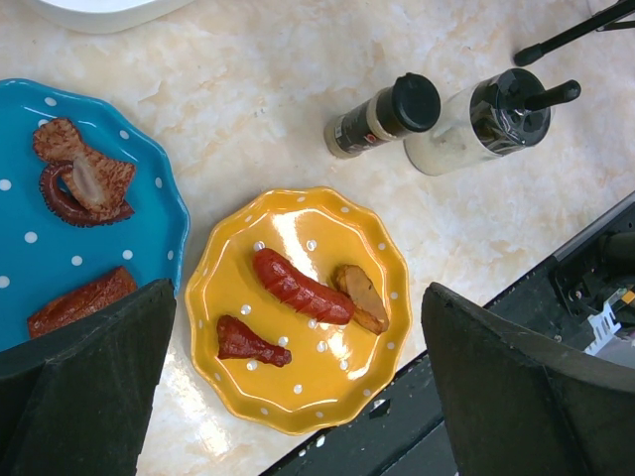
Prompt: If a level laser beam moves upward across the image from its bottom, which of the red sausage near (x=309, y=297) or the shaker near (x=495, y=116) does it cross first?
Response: The red sausage.

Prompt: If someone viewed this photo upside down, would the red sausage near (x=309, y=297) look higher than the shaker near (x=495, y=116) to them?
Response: Yes.

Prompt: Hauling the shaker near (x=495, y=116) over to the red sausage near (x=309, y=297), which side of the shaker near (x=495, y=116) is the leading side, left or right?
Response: Left.

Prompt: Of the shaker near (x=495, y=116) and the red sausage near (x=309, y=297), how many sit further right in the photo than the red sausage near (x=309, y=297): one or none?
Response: One.

